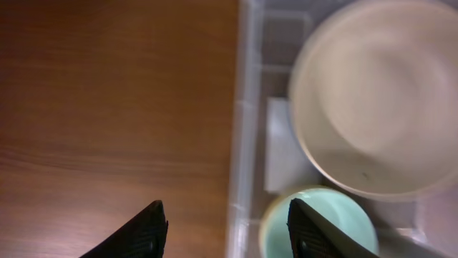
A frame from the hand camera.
Relative to the camera, the white bowl at (374, 85) sits at a depth of 281 millimetres.
Lining my fingers up with the white bowl at (374, 85) takes a sideways move of 177 millimetres right.
